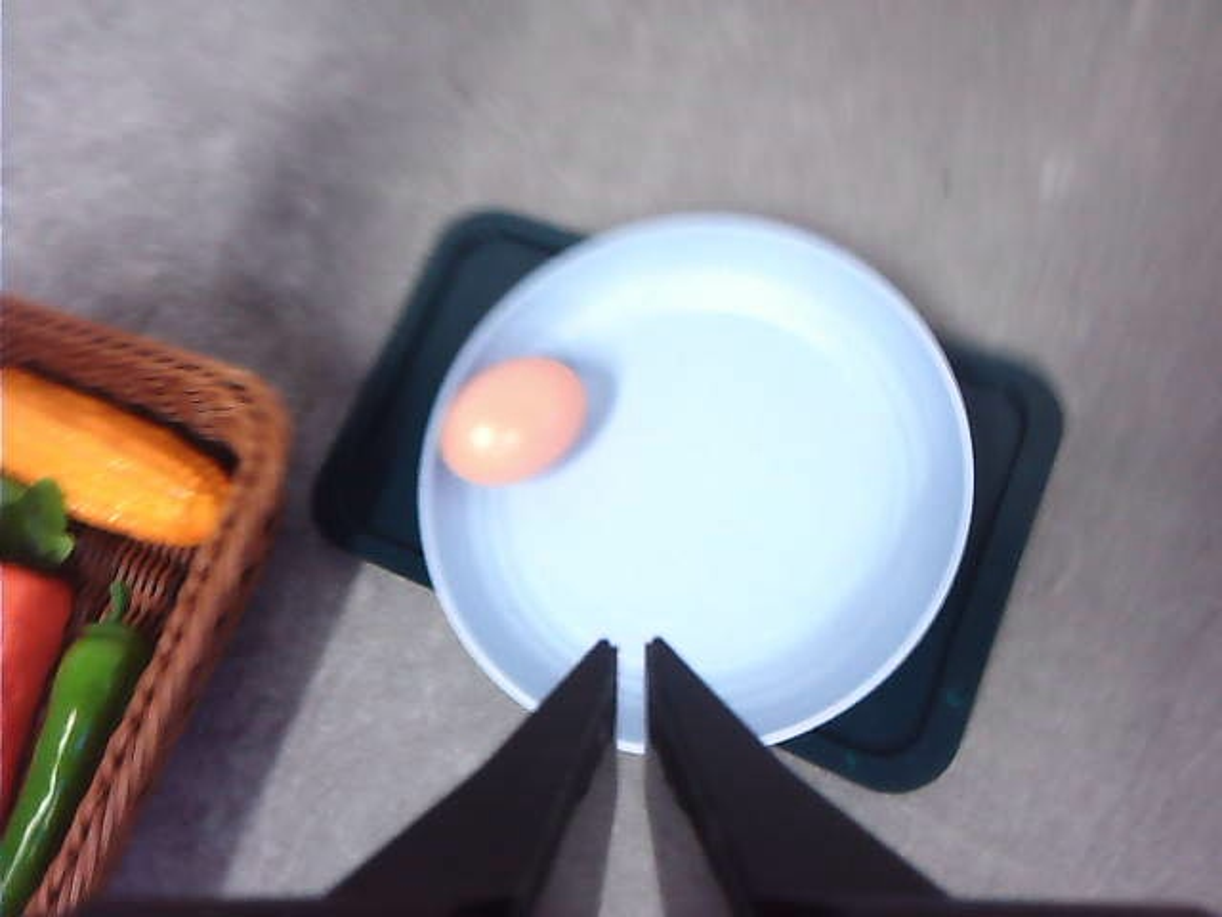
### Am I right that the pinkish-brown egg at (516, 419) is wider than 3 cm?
Yes

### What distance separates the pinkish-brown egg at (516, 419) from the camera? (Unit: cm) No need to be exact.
31 cm

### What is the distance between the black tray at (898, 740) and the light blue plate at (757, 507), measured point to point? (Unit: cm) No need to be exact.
9 cm

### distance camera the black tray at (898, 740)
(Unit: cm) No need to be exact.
30 cm

